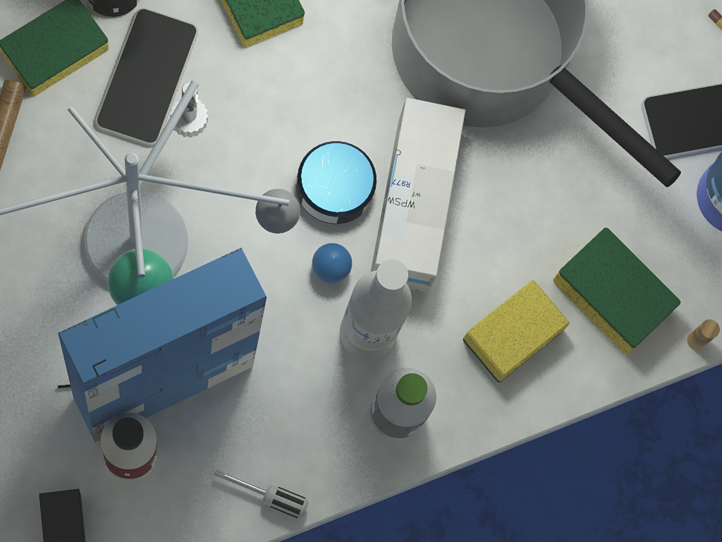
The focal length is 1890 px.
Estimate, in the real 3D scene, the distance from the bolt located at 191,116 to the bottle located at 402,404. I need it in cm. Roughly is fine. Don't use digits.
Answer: thirty-six centimetres
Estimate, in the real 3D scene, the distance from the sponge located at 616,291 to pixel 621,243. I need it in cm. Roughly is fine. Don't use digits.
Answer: five centimetres
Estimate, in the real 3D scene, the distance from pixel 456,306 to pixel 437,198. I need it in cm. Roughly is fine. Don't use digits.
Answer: twelve centimetres
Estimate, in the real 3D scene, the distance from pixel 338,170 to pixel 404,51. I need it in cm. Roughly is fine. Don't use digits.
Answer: fifteen centimetres
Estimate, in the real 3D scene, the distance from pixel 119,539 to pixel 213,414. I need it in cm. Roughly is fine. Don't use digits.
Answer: sixteen centimetres
